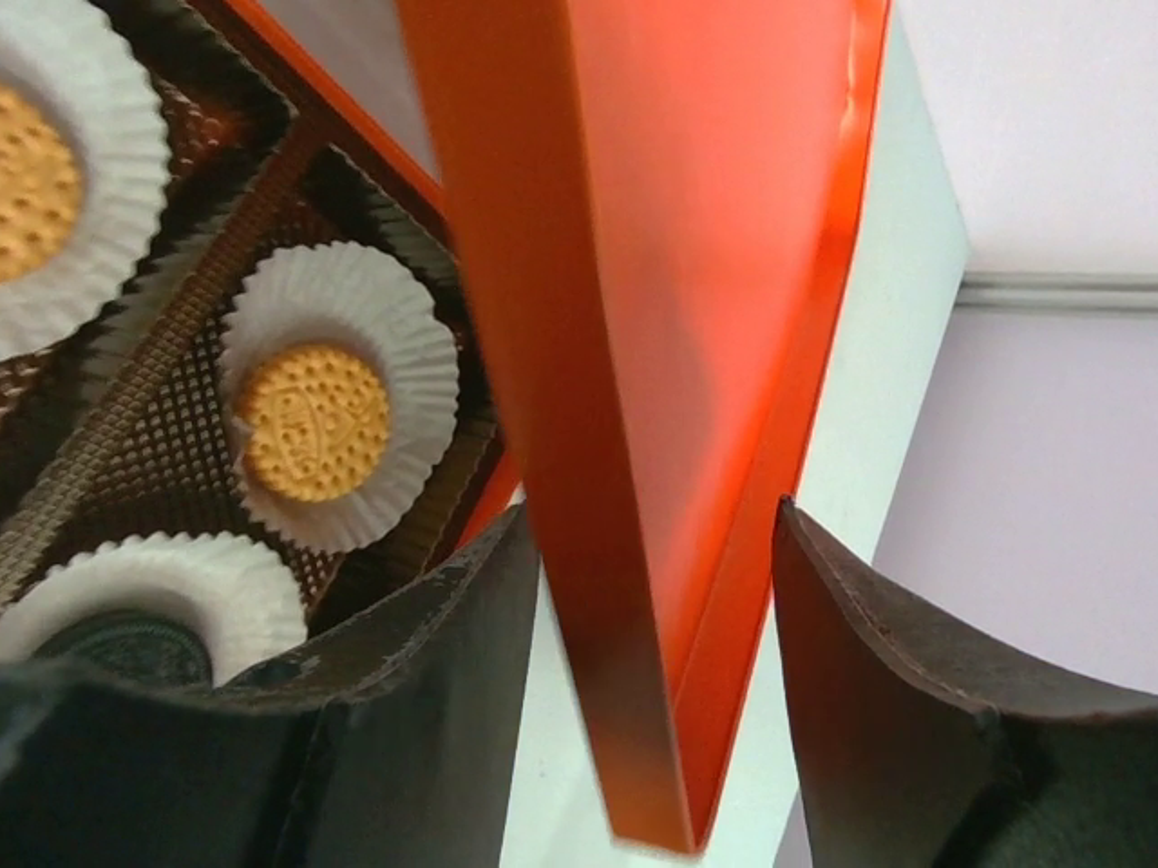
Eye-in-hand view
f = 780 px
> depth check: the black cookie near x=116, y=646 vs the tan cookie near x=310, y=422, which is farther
the tan cookie
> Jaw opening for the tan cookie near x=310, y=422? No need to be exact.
4 cm
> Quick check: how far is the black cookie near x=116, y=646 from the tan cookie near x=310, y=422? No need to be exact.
8 cm
